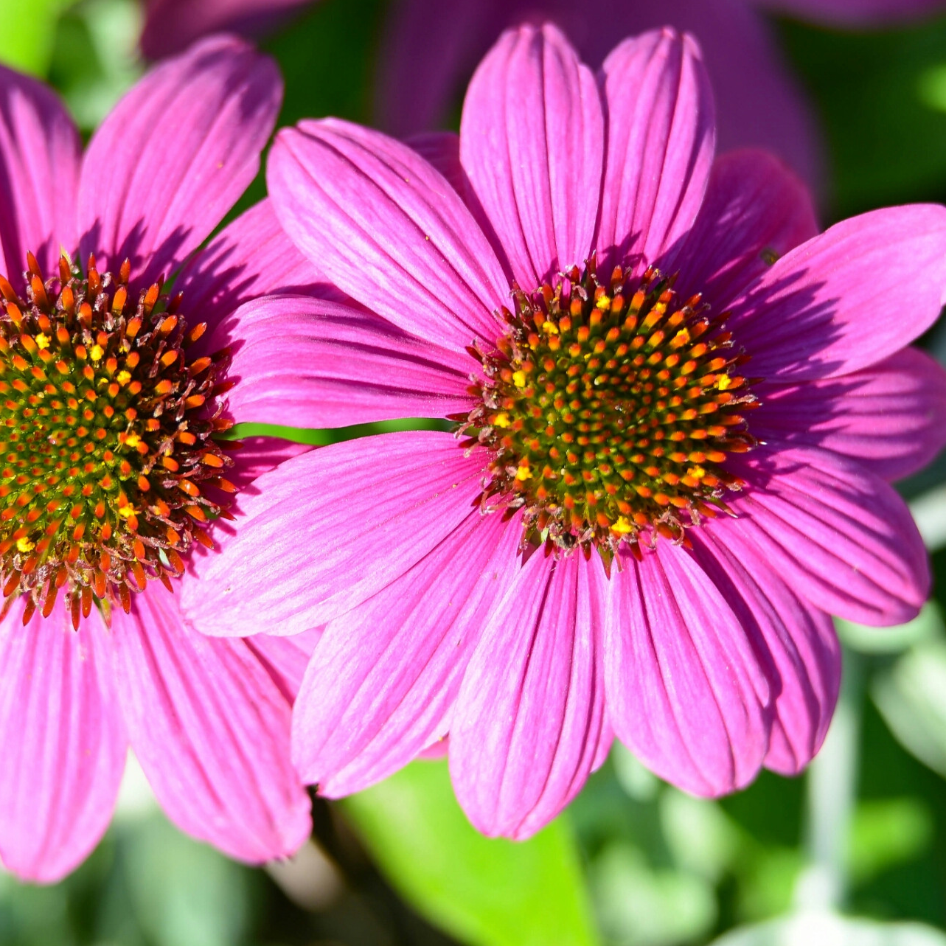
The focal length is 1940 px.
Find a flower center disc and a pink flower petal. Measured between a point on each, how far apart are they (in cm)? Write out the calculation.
Flower center disc: pixel (63, 441), depth ≈ 19.3 cm
Pink flower petal: pixel (333, 531), depth ≈ 18.2 cm
Offset across the image ≈ 2.9 cm
Depth offset = 19.3 - 18.2 = 1.1 cm
Total distance = √(offset across the image² + depth offset²) = √(2.9² + 1.1²) = 3.1 cm
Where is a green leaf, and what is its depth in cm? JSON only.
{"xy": [486, 883], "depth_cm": 22.5}
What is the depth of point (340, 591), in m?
0.18
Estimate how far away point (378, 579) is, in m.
0.18
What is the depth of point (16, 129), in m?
0.20
